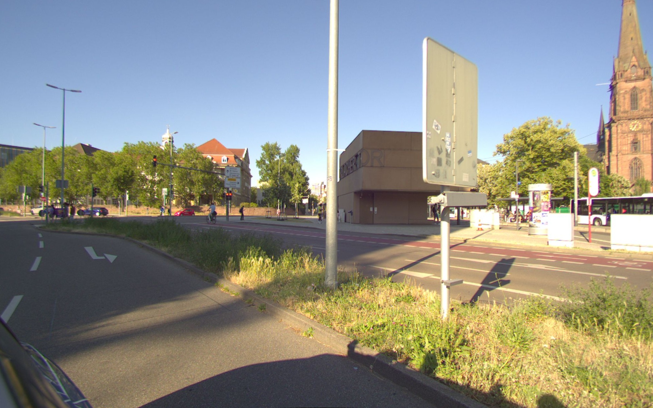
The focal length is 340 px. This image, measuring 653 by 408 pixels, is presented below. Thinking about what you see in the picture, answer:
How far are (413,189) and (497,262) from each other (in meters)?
18.2

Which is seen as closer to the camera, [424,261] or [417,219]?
[424,261]

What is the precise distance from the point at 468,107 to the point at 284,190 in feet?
123

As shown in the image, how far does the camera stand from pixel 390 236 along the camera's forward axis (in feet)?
65.4

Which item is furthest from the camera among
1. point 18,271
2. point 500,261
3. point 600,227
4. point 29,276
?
point 600,227

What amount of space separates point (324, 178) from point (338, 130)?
90 cm

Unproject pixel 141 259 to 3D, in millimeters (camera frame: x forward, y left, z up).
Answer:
(9962, 5281, -1605)

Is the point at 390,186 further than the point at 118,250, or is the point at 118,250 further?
the point at 390,186

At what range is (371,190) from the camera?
88.8 ft

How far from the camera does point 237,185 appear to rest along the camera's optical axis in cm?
3894

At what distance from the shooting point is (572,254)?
36.9ft

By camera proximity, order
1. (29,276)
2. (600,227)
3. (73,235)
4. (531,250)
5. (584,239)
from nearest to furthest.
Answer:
(29,276)
(531,250)
(584,239)
(73,235)
(600,227)

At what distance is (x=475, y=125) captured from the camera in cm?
432

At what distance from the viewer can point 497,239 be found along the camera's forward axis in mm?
17264

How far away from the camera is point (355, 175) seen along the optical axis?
29.7 meters

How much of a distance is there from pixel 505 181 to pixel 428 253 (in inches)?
2872

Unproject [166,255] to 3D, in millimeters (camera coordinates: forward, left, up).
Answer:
(9976, 4551, -1490)

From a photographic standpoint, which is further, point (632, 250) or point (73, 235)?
point (73, 235)

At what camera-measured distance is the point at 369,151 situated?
1069 inches

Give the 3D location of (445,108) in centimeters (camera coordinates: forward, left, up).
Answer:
(393, -143, 106)

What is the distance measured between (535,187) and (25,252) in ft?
250

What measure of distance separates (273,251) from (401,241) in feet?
27.9

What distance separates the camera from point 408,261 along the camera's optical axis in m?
9.97
